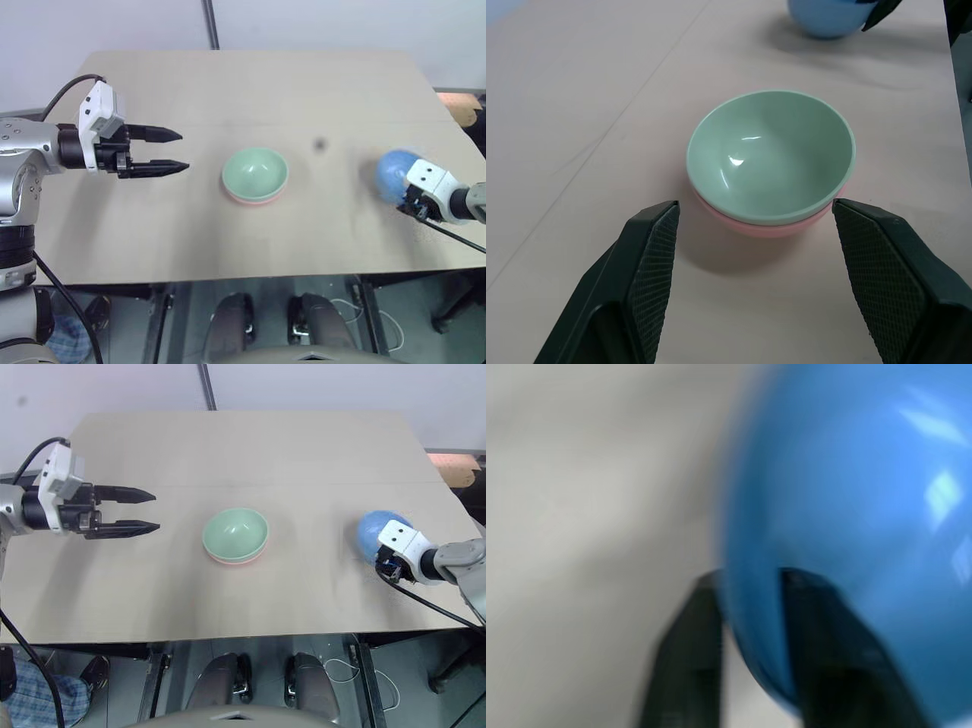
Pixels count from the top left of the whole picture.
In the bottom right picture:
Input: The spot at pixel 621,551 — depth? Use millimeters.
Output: approx. 120 mm
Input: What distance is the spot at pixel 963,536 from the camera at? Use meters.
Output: approx. 0.121 m
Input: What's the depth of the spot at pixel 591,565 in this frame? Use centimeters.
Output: approx. 11.8 cm
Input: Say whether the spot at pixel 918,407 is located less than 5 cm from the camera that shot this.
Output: nope
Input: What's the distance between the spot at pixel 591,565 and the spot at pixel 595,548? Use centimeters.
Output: approx. 0.7 cm
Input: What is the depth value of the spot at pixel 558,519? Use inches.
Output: approx. 4.6 in
